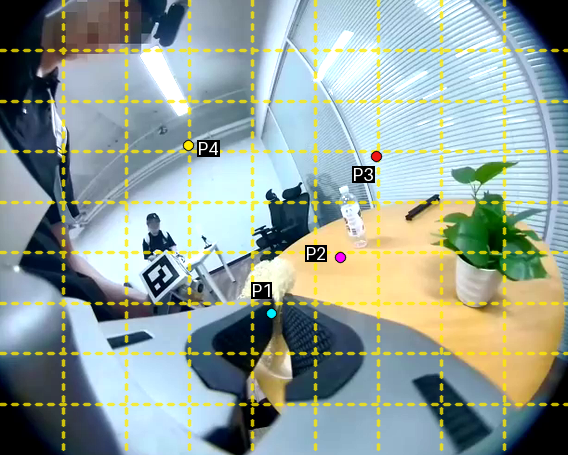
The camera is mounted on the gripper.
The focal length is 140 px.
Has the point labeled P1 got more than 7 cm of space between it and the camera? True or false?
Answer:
true
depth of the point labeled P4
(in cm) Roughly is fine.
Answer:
249
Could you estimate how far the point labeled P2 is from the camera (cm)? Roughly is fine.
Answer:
49
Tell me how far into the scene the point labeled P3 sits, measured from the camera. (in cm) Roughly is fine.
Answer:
79
